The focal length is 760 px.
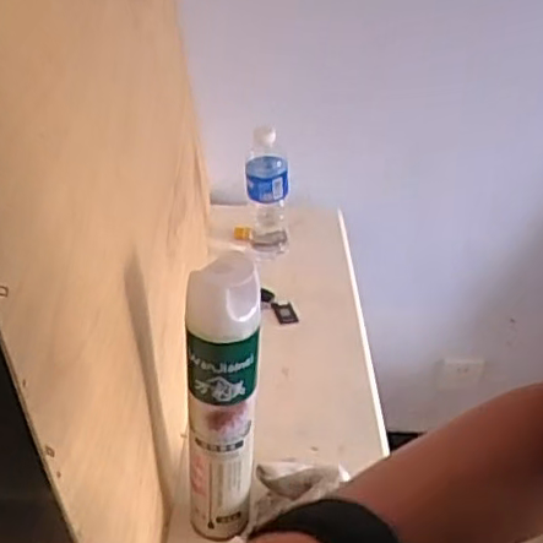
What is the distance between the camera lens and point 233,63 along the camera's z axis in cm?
113.0

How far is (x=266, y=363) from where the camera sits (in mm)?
1025

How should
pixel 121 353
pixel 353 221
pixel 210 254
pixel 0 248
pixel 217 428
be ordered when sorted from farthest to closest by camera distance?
pixel 353 221, pixel 210 254, pixel 217 428, pixel 121 353, pixel 0 248

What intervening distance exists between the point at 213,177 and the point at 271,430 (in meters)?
0.649

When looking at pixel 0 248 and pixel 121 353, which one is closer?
pixel 0 248

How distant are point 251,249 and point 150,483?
1.951 ft

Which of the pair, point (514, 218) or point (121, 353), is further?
point (514, 218)

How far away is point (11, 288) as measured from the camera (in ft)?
1.302

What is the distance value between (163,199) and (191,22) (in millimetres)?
447

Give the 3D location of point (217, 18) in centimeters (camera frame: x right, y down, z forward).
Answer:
(-7.7, -35.9, 108.4)

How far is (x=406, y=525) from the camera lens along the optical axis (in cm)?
33.5

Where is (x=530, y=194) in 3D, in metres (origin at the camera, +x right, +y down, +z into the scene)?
(0.479, -0.143, 1.416)

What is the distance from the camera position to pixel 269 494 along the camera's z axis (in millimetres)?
818

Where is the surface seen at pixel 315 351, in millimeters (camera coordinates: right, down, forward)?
(63, 114, 1080)

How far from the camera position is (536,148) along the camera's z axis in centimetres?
130.8

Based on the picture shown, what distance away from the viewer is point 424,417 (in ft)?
5.852

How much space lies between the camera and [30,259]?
42.6 centimetres

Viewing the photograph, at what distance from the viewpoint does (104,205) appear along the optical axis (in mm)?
577

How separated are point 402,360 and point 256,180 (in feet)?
2.637

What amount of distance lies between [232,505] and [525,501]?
1.543ft

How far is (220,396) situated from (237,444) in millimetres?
69

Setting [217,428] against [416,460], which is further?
[217,428]

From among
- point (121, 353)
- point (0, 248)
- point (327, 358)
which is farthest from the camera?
point (327, 358)
